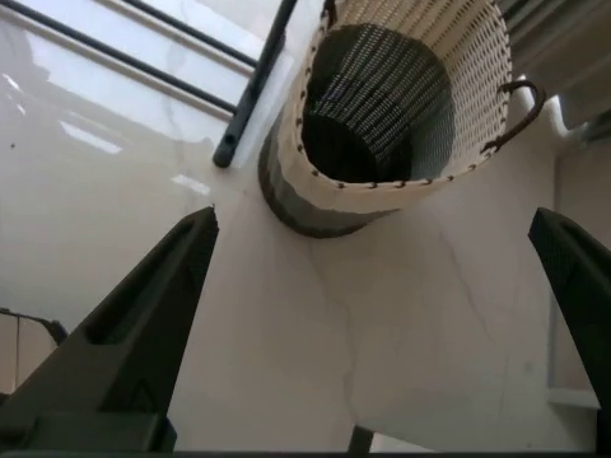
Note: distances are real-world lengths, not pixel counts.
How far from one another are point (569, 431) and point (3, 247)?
4.493 feet

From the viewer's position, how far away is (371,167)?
3.136 ft

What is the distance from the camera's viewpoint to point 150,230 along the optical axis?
0.831 metres

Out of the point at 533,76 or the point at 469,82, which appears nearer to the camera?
the point at 469,82

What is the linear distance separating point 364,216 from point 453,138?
0.239 m

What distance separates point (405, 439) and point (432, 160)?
2.003 ft

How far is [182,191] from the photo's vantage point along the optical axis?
868 mm

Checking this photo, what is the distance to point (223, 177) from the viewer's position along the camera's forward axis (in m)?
0.901

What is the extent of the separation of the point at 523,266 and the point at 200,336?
0.881m

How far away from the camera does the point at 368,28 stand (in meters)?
0.770

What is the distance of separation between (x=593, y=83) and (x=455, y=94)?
0.594 metres

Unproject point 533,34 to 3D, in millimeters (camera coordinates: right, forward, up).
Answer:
(617, 1053, 525)

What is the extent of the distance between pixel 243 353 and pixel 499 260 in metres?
0.723

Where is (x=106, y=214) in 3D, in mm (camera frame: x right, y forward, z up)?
(-375, 812, 28)

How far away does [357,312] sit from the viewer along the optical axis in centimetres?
92.4

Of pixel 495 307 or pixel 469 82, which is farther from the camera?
pixel 495 307

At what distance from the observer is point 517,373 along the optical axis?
1.030 m

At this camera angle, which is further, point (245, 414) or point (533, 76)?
point (533, 76)

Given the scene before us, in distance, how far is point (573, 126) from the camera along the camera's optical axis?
1.145 meters

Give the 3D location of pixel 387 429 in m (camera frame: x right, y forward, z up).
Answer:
(0.181, 0.883, -0.439)

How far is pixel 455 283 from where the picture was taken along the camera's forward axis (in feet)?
3.362
